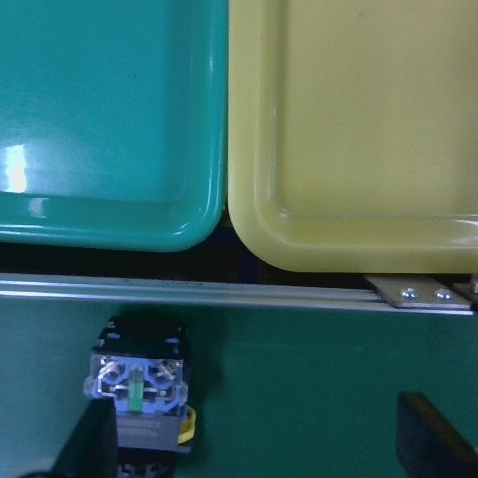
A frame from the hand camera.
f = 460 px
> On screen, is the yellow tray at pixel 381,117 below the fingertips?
No.
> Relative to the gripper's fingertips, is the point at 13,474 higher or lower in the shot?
The point at 13,474 is lower in the shot.
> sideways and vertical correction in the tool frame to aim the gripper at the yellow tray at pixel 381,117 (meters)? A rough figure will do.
Move 0.07 meters right and 0.11 meters up.
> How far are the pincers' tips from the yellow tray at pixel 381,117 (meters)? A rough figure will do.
It measures 0.16 meters.
